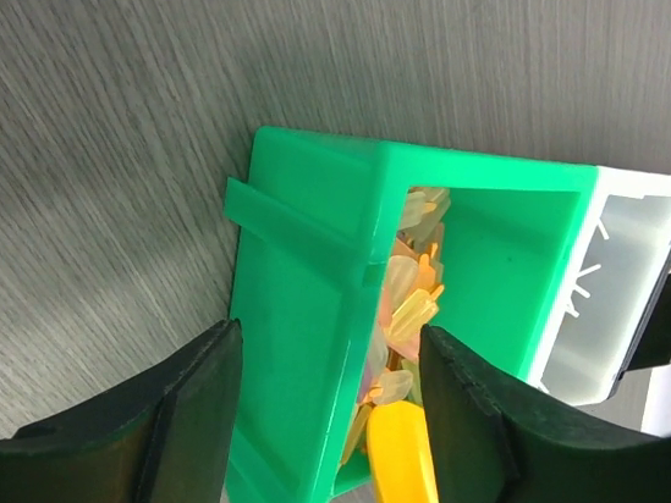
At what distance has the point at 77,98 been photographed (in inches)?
6.05

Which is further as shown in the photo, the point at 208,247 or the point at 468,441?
the point at 208,247

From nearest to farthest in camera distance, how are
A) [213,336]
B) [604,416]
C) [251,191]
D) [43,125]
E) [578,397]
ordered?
[213,336] → [43,125] → [251,191] → [578,397] → [604,416]

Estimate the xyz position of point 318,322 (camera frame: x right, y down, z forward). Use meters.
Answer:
(-0.005, 0.021, 0.155)

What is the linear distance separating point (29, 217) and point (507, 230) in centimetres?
17.9

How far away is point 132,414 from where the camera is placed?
8.0 cm

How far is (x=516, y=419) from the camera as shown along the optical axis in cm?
7.7

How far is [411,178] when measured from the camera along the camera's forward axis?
136mm

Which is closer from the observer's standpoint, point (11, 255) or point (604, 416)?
point (11, 255)

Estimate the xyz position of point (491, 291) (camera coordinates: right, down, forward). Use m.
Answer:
(0.070, 0.018, 0.234)

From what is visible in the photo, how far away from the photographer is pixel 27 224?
0.16 meters

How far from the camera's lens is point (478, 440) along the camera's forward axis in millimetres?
88

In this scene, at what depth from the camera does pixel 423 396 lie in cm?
14.0

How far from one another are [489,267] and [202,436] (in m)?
0.16

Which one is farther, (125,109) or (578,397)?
(578,397)

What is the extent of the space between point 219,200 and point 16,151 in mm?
66

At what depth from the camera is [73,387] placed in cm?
18.4

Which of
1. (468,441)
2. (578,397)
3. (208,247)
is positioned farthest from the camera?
(578,397)

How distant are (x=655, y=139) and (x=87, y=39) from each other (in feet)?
1.39

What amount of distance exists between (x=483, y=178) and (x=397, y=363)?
119 mm

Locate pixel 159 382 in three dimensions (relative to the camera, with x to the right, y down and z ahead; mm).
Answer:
(-32, 24, 96)

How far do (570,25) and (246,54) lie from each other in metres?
0.20

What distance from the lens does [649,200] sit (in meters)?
0.29
